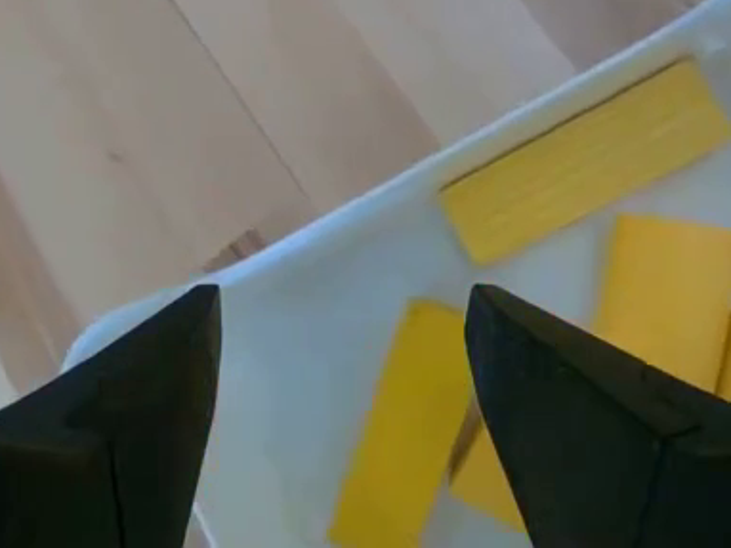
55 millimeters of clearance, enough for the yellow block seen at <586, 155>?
yep
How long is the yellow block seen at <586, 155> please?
76 millimeters
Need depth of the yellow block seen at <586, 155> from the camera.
172 millimeters
